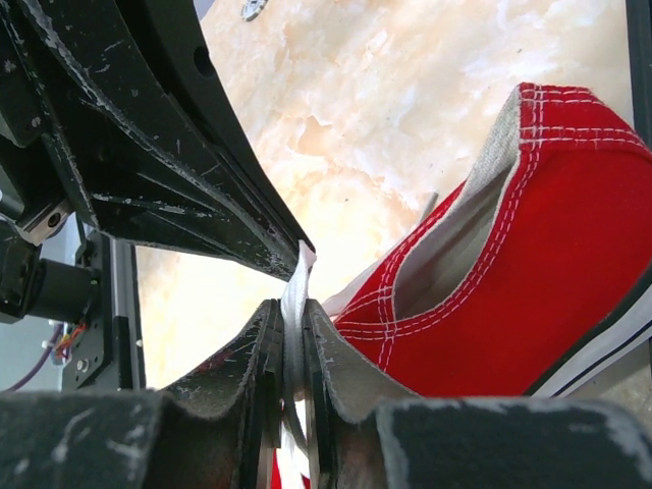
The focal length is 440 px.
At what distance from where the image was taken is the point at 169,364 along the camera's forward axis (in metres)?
0.361

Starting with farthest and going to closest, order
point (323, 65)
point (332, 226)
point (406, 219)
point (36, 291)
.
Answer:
1. point (36, 291)
2. point (323, 65)
3. point (332, 226)
4. point (406, 219)

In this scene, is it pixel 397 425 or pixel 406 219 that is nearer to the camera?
pixel 397 425

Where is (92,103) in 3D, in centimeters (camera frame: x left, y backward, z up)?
(6.7, -12.2, 4.0)

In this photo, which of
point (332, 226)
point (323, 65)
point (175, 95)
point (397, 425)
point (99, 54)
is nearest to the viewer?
point (397, 425)

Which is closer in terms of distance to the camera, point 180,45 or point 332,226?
point 180,45

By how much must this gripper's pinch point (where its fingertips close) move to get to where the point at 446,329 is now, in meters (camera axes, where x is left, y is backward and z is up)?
(-0.052, -0.001, -0.007)

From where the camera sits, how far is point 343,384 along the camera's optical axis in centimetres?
7.9

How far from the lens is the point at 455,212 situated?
0.142 metres

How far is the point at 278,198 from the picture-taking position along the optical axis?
155 mm

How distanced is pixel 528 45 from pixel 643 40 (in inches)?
2.53

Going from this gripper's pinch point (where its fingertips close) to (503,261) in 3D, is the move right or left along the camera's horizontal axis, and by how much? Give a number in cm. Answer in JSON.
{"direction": "right", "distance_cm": 6.7}

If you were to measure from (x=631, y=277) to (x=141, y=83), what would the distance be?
146 millimetres

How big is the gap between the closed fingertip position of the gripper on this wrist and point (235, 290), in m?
0.193

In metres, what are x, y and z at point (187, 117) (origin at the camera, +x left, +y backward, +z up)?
(0.041, -0.129, 0.038)

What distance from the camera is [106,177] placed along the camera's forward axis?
144 millimetres

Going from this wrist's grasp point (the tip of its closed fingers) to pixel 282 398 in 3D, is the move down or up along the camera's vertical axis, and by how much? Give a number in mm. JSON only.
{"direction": "down", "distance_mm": 20}

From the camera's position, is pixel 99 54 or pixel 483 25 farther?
pixel 483 25

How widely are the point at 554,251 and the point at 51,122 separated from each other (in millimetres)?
149

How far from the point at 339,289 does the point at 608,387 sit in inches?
5.55

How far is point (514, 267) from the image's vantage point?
13.8cm

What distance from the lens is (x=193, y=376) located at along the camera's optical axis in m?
0.083

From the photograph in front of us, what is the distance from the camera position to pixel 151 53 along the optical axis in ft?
0.399

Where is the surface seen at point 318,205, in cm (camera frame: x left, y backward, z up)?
(0.6, -30.1, 2.7)

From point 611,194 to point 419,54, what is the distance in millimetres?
192

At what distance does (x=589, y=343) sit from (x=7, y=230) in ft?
1.540

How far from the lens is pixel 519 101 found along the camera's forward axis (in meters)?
0.120
